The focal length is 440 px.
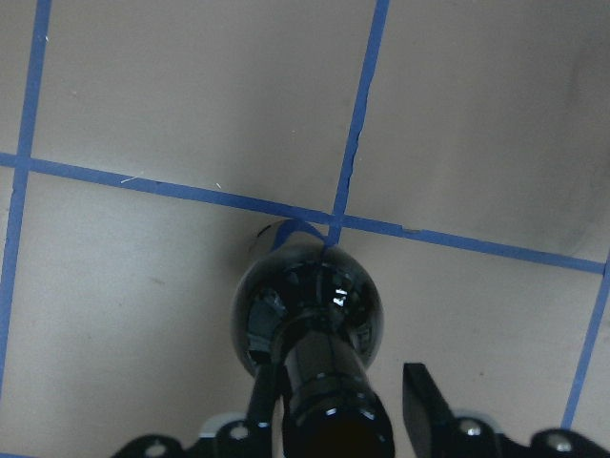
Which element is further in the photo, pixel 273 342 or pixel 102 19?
pixel 102 19

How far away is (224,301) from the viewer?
0.355 meters

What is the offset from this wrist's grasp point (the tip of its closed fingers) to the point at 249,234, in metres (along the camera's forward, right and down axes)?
(0.189, -0.059, -0.054)

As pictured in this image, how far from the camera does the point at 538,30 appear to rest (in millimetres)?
349

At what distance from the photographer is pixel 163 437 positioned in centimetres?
10.9

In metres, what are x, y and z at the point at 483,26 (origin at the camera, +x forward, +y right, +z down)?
(0.345, 0.137, -0.158)

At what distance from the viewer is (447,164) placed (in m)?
0.357

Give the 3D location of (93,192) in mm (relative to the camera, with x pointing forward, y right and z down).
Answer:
(335, -164, -27)

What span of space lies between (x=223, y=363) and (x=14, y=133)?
236 millimetres

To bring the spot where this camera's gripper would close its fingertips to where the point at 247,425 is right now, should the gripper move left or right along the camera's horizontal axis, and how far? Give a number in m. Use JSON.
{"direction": "left", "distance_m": 0.028}

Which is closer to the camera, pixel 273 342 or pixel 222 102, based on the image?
pixel 273 342

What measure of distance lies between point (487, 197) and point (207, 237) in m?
0.230

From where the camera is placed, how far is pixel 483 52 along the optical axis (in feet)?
1.140

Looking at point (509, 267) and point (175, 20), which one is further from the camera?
point (509, 267)

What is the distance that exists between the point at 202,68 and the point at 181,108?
3.4cm

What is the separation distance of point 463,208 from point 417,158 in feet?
0.186

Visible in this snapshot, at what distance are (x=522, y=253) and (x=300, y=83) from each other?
0.232 metres

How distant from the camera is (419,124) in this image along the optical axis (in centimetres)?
35.0

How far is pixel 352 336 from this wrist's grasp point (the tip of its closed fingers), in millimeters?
32

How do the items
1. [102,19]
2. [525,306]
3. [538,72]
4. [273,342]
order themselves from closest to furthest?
1. [273,342]
2. [102,19]
3. [538,72]
4. [525,306]

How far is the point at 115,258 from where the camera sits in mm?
343

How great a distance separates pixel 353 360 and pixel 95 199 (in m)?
0.267

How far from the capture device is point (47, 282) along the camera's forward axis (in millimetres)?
341

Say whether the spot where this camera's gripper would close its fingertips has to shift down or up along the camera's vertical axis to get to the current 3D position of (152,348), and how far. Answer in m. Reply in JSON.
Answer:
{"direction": "down", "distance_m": 0.039}

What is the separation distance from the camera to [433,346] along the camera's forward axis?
0.376 metres

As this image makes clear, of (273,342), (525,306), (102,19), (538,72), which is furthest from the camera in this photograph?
(525,306)

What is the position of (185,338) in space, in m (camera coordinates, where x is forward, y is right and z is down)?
(0.356, -0.100, 0.089)
